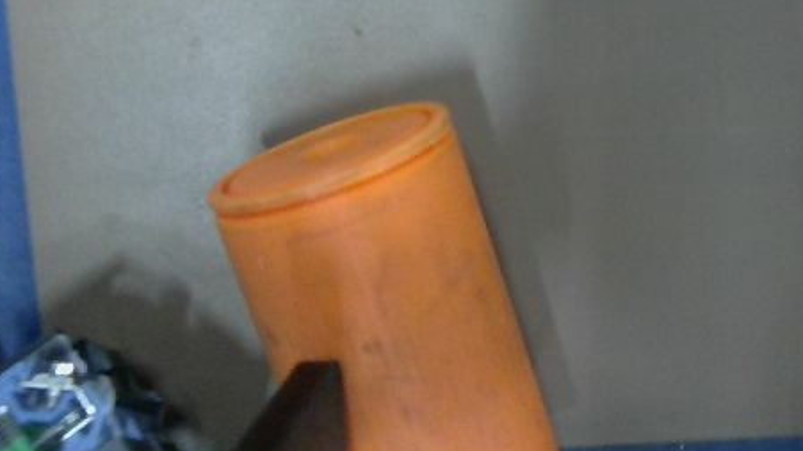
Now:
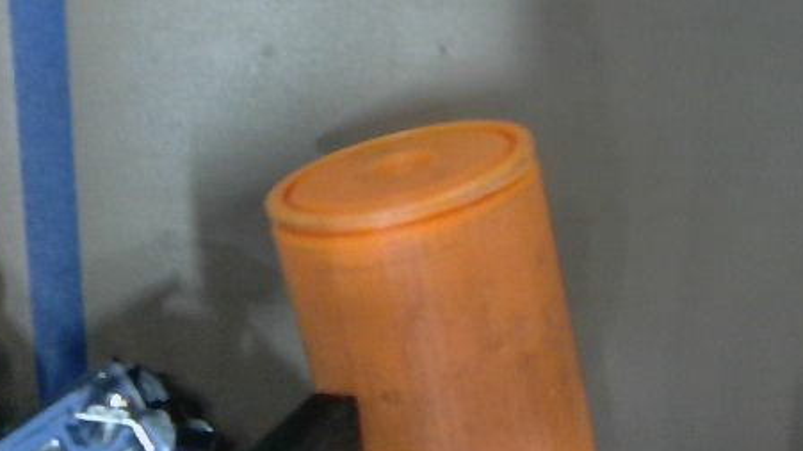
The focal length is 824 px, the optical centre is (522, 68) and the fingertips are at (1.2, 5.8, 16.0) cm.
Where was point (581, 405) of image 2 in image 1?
[521, 347]
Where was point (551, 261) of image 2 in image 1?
[477, 215]
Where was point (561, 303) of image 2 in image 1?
[491, 255]
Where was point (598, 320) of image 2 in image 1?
[535, 269]
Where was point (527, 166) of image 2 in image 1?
[445, 131]
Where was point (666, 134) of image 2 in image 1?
[576, 96]
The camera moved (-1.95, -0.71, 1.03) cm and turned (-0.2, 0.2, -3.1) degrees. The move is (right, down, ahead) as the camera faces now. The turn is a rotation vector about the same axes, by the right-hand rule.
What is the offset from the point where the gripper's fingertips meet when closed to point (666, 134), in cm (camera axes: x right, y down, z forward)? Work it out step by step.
Same point in image 1: (576, 96)
Lens distortion: small
Corrected for the turn = (576, 96) rotated by (0.2, -0.2, 3.1) degrees = (572, 96)
Shift in x = 572 - 666 = -94 px
Pixels from centre = 572 - 522 = 50 px
Depth = (focal length * move right - pixels from centre * move ahead) / shift = (824 * (-1.95) - 50 * 1.03) / (-94) = (-1606.8 - 51.5) / (-94) = -1658.3 / (-94) = 17.6 cm
Right of the camera = (x - centre x) * depth / focal length = (666 - 522) * 17.6 / 824 = 3.1 cm
Down from the camera = (y - centre y) * depth / focal length = (134 - 68) * 17.6 / 824 = 1.4 cm
From the fingertips = (right, down, depth) - fingertips = (3.1, 1.4, 17.6) - (1.2, 5.8, 16.0) = (1.9, -4.4, 1.6) cm
Would closing now pinch that exact spot? no
